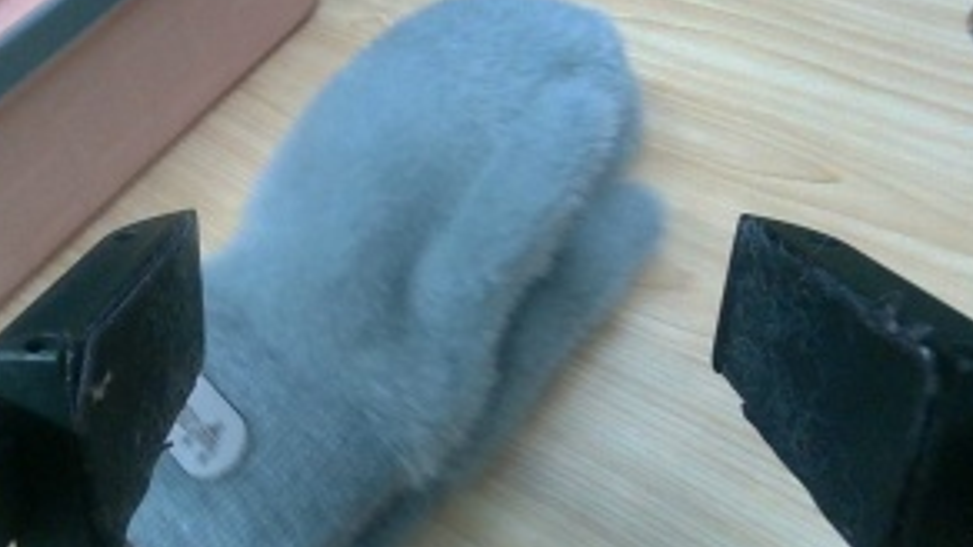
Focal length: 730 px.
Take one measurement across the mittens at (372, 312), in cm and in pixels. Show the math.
True size ≈ 9.9 cm
Edges: (248, 210), (513, 429)
Size in the image = √((513 − 248)² + (429 − 210)²) = 344 px
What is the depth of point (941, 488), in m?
0.066
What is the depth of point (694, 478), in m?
0.201
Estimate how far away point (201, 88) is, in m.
0.310
